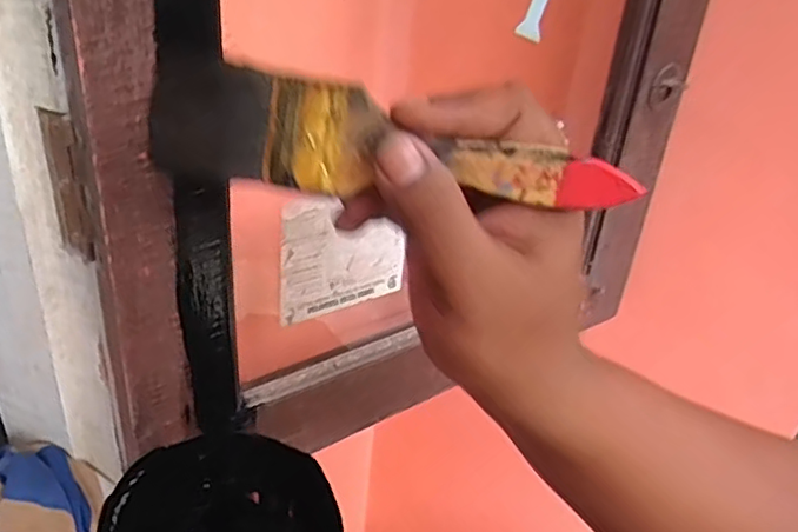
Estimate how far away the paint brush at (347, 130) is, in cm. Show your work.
Edges: (149, 118), (646, 190)
Actual size parallel to the image plane ≈ 18.2 cm
Size in pixels = √((646 − 149)² + (190 − 118)²) = 502 px
Focal length ≈ 700 px
Distance = focal length × actual size / size in pixels = 700 × 18.2 / 502 = 25.4 cm
